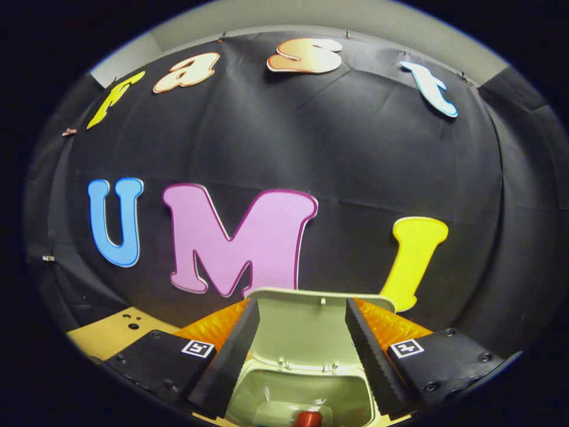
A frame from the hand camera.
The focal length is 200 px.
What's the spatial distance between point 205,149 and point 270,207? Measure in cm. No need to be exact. 20 centimetres.
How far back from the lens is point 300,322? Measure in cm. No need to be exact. 18 centimetres.
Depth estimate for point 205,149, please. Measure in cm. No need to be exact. 36 centimetres.
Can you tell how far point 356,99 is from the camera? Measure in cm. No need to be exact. 32 centimetres.
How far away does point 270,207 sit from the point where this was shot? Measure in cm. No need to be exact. 36 centimetres.
